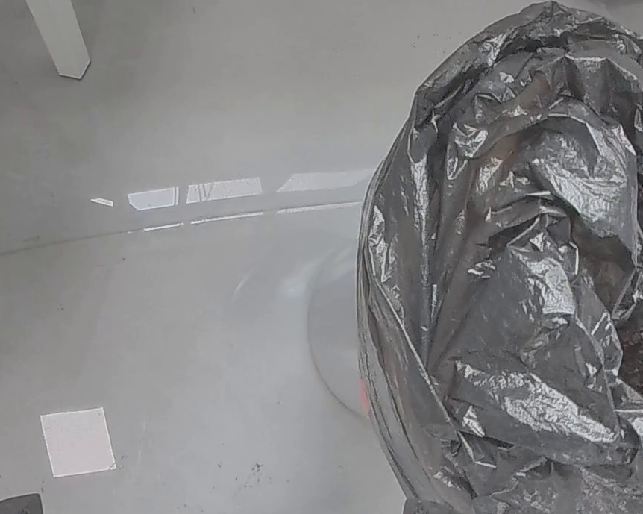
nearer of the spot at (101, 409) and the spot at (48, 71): spot at (101, 409)
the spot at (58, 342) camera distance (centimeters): 26.6
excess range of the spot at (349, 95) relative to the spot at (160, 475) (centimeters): 15.6
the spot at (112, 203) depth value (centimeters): 30.9
